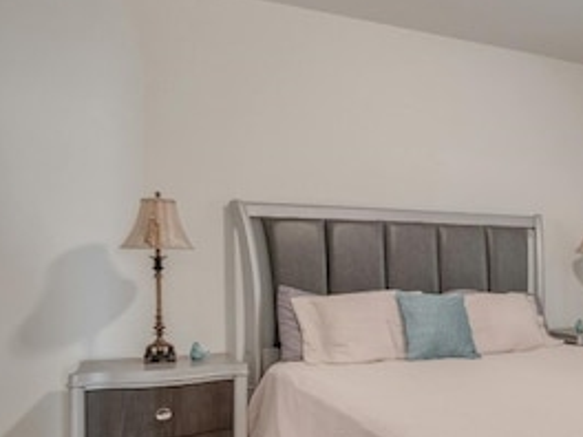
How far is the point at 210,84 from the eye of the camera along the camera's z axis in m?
3.39

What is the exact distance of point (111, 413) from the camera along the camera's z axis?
259cm

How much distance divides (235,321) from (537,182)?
2.28m

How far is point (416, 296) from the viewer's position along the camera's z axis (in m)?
2.98

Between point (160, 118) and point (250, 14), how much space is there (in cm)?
78

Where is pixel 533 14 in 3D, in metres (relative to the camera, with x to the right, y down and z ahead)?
(1.43, -1.19, 3.40)

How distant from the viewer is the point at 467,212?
3.72 m

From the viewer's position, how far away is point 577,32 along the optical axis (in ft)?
11.8

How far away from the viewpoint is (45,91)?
3.17 meters

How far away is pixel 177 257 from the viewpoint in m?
3.25

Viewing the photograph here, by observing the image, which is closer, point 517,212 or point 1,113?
point 1,113

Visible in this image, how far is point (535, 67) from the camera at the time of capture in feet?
13.3

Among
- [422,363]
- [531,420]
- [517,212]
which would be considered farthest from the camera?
[517,212]

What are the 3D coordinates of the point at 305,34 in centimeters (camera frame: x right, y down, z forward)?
(12, -104, 357)

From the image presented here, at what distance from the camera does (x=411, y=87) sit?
3.75 meters

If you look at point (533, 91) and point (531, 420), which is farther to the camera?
point (533, 91)

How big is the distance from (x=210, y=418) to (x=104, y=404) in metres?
0.43

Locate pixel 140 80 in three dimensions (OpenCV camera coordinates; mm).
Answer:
(-717, -680, 3297)

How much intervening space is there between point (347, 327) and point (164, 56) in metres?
1.69

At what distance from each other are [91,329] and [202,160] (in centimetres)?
101

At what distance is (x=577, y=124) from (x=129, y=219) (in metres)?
3.09

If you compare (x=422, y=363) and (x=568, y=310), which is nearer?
(x=422, y=363)

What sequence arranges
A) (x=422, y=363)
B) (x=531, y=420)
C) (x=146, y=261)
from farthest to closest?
(x=146, y=261)
(x=422, y=363)
(x=531, y=420)
